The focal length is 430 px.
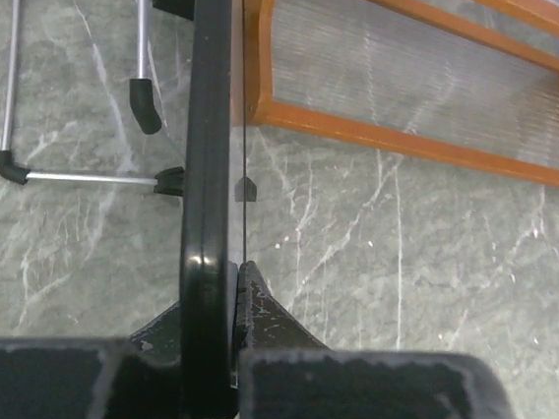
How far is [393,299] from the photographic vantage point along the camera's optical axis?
37.7 centimetres

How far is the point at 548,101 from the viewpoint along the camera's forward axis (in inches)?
23.08

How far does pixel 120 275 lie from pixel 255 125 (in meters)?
0.155

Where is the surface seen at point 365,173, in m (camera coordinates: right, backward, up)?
(0.079, -0.402, 0.033)

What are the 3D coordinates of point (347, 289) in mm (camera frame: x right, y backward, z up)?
(57, -358, -67)

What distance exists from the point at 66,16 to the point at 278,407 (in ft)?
1.169

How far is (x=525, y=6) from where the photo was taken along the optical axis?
0.297 m

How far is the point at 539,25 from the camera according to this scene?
0.309m

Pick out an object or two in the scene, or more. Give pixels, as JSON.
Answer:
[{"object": "wire stand", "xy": [75, 89]}]

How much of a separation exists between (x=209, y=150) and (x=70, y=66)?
281 millimetres

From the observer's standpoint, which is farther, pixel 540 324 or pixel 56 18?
pixel 540 324

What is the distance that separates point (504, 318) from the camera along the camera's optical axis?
436 millimetres

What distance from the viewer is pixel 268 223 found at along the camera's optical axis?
1.113ft

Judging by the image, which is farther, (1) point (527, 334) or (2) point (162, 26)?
(1) point (527, 334)

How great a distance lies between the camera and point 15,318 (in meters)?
0.242

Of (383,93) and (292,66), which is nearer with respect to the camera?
(292,66)

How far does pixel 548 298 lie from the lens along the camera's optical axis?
0.477m

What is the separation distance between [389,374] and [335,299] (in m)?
0.324
